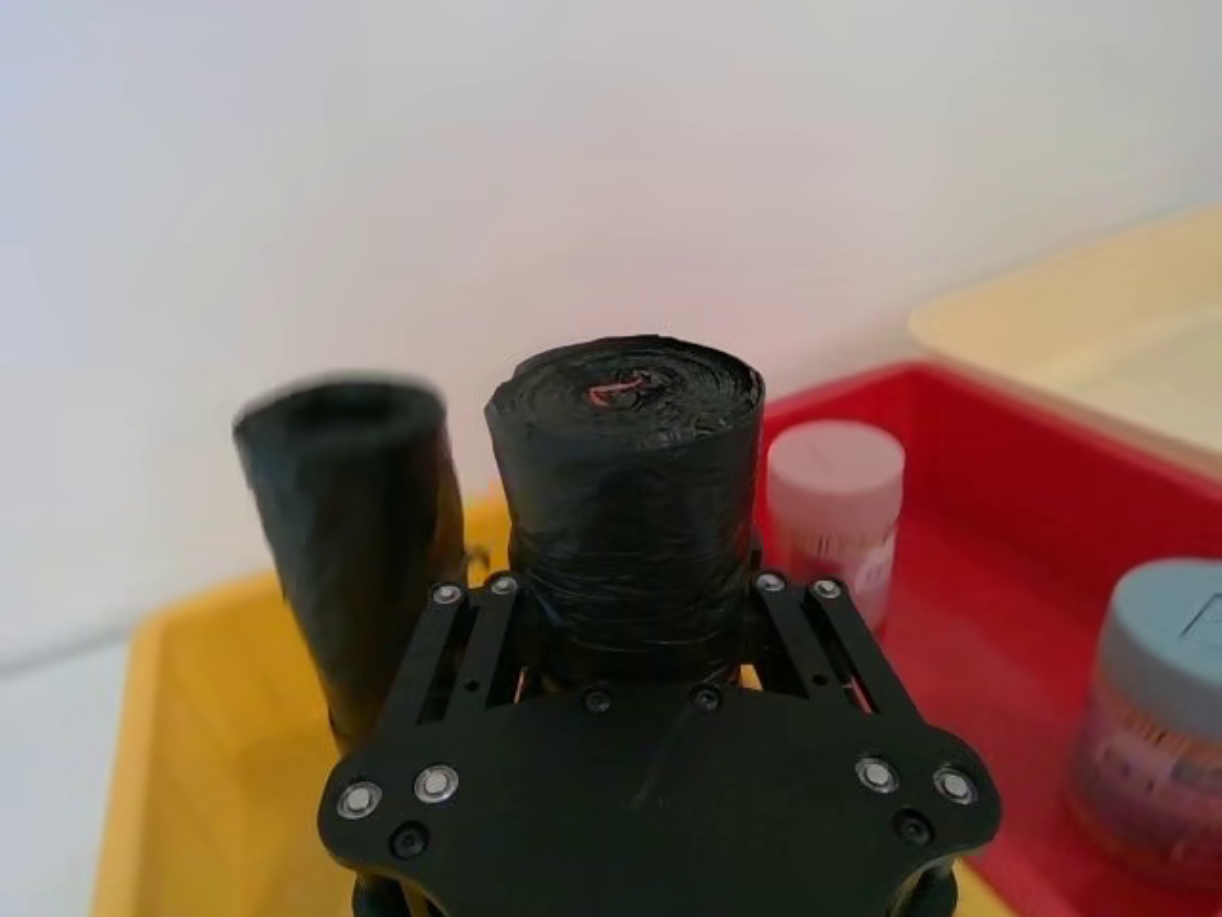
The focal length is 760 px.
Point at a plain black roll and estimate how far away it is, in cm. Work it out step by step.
Position in the image: (352, 514)
Edges: (279, 581), (462, 523)
Size in pixels = √((462 − 279)² + (581 − 523)²) = 192 px
Physical size ≈ 4.4 cm
Distance from the camera = focal length × physical size ÷ size in pixels = 760 × 4.4 ÷ 192 = 17.4 cm
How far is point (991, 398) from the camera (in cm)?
32.0
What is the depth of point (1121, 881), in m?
0.22
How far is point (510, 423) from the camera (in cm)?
13.0
